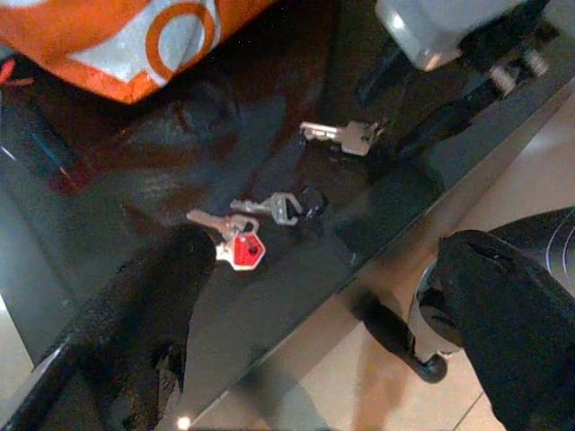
Query: Given pixel (445, 139) and pixel (184, 267), return the one closer to the camera.
[a] pixel (445, 139) [b] pixel (184, 267)
Result: [b] pixel (184, 267)
Query: In terms of distance from the camera, by what margin does pixel (287, 295) exceed pixel (404, 33)?
[a] 5.5 centimeters [b] 2.3 centimeters [c] 8.4 centimeters [d] 3.5 centimeters
Result: [a] 5.5 centimeters
Query: What depth does the camera see pixel (146, 281) at?
[a] 11.2 centimeters [b] 4.3 centimeters [c] 6.9 centimeters
Result: [c] 6.9 centimeters
Query: please estimate depth for pixel (231, 105)
[a] 54.2 centimeters [b] 26.6 centimeters
Result: [b] 26.6 centimeters
Query: does pixel (180, 374) exceed 6 centimeters in distance from the camera
[a] No [b] Yes
Result: [b] Yes
